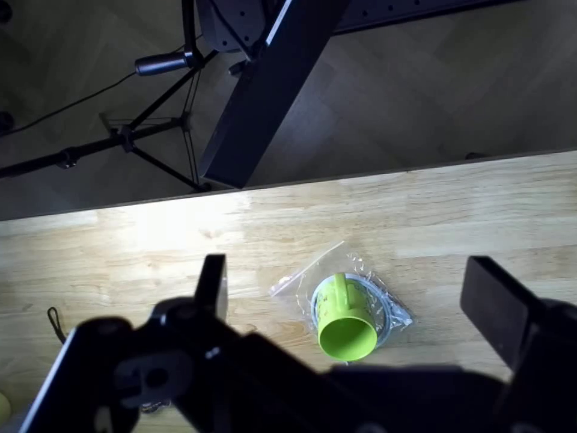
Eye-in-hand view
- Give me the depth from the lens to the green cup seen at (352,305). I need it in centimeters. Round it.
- 65 centimeters or so.
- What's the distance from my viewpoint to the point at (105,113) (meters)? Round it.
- Around 1.46 meters.
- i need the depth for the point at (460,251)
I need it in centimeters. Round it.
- Somewhere near 69 centimeters.
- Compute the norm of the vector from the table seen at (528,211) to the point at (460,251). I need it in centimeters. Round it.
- 11 centimeters or so.
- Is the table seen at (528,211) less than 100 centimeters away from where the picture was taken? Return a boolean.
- true
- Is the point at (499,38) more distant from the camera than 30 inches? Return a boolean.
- true
